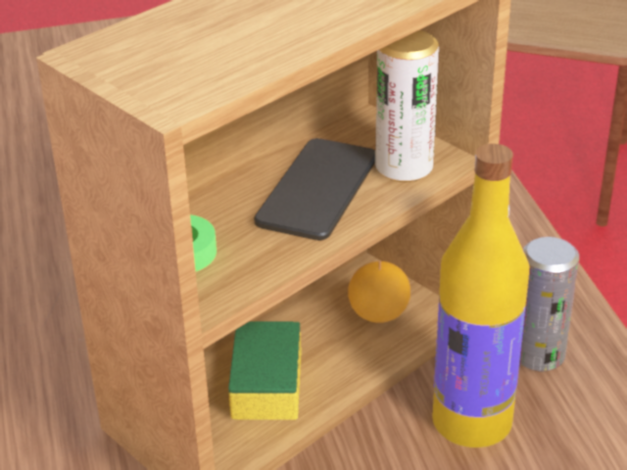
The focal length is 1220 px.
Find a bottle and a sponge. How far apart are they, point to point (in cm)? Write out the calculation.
Bottle: pixel (481, 313), depth ≈ 103.6 cm
Sponge: pixel (265, 370), depth ≈ 114.0 cm
Offset across the image ≈ 19.7 cm
Depth offset = 114.0 - 103.6 = 10.4 cm
Total distance = sqrt(offset across the image^2 + depth offset^2) = sqrt(19.7^2 + 10.4^2) = 22.3 cm
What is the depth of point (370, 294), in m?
1.217
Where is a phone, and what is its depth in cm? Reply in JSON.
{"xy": [315, 189], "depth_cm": 109.9}
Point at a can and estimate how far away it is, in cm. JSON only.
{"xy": [548, 303], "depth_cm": 115.5}
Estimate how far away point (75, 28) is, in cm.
183.6
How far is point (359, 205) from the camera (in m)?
1.092
